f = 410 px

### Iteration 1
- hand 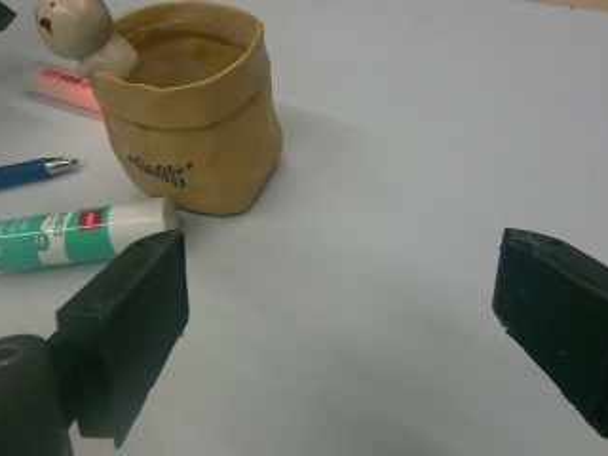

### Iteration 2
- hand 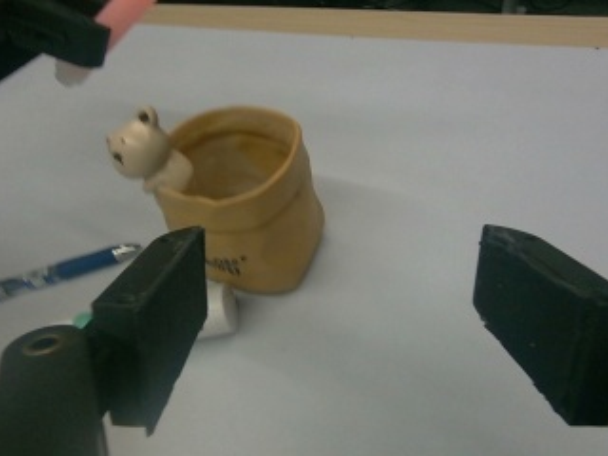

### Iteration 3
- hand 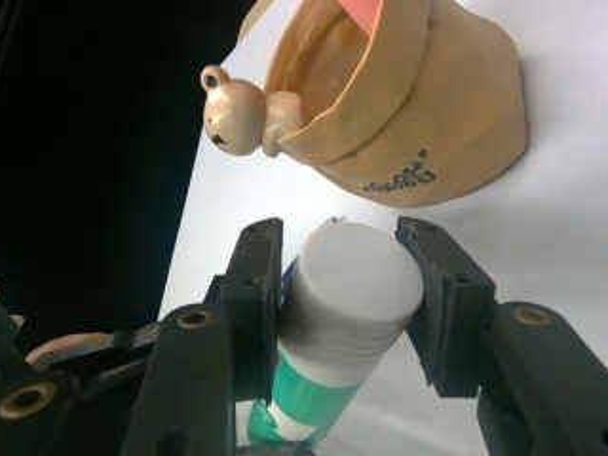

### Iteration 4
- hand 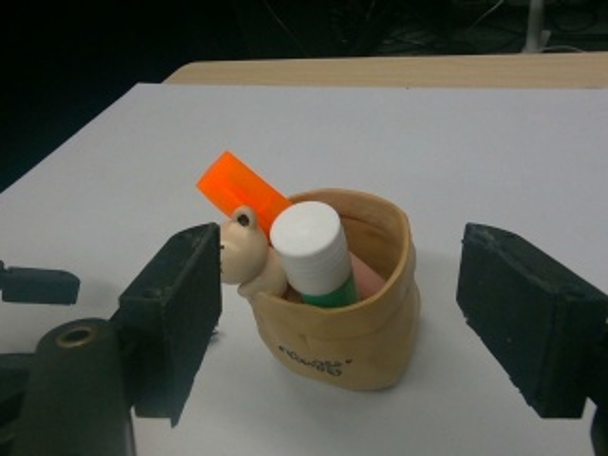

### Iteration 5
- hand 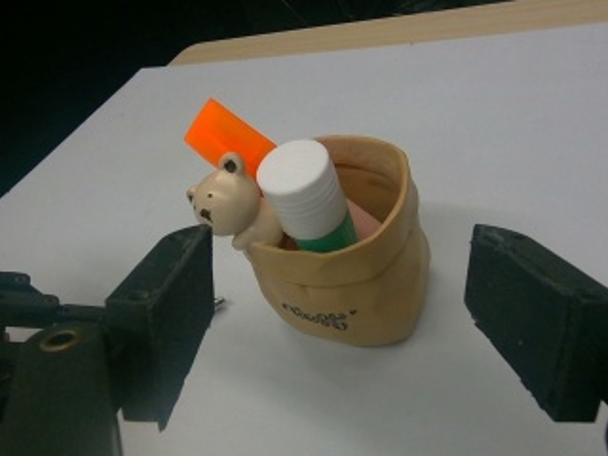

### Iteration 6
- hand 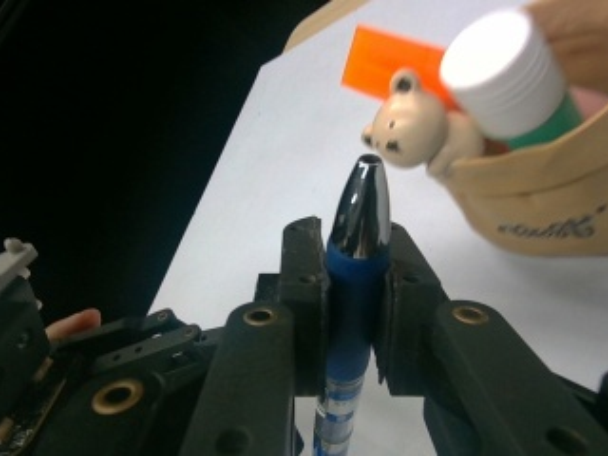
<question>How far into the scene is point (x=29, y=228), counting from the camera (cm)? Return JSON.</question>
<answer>{"value_cm": 94.5}</answer>
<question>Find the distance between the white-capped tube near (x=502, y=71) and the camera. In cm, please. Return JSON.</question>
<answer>{"value_cm": 10.4}</answer>
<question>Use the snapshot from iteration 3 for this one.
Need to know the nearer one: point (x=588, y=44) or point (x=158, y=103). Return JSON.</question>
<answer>{"value": "point (x=588, y=44)"}</answer>
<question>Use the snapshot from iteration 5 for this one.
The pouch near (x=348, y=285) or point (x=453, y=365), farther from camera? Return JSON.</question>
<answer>{"value": "point (x=453, y=365)"}</answer>
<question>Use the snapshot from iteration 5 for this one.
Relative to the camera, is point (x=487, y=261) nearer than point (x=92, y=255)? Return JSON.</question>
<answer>{"value": true}</answer>
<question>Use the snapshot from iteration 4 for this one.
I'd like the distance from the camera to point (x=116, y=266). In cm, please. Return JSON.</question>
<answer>{"value_cm": 32.5}</answer>
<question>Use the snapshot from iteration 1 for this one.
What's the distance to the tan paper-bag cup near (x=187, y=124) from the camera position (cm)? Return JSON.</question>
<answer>{"value_cm": 16.1}</answer>
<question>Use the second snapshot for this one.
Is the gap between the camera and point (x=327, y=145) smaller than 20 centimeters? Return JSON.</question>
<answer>{"value": false}</answer>
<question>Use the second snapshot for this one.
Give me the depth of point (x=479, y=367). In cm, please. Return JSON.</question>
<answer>{"value_cm": 18.2}</answer>
